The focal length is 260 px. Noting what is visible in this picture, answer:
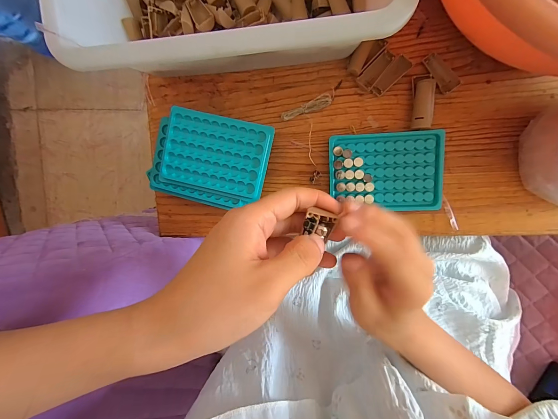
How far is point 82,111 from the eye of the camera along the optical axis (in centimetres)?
91.2

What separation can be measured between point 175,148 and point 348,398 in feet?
1.02

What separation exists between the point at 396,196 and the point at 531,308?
0.31 m

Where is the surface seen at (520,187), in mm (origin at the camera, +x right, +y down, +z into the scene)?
(287, -26, 313)

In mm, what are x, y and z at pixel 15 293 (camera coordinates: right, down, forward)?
(-191, 61, 191)

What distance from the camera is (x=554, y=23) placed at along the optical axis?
17.3cm

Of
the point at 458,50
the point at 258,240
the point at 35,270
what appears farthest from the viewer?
the point at 458,50

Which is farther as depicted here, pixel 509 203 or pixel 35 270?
pixel 509 203

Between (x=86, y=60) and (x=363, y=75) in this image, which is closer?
(x=86, y=60)

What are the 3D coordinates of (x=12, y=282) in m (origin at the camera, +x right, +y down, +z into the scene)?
(-0.206, 0.057, 0.203)

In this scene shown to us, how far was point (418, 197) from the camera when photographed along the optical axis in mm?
324

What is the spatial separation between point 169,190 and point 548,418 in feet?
1.43

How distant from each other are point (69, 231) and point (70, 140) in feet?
2.54

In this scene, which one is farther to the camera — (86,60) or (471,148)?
(471,148)

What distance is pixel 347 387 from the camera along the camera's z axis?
8.95 inches

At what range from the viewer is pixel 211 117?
31.5 centimetres

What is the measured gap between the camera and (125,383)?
28.0cm

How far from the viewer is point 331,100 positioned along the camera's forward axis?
327 mm

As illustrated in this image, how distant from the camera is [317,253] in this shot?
15.1 cm

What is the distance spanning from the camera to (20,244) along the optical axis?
29.2cm

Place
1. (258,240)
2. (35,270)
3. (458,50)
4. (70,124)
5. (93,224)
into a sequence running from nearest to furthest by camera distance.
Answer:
(258,240) < (35,270) < (458,50) < (93,224) < (70,124)

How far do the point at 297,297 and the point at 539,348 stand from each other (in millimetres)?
410

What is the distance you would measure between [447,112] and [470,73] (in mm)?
50
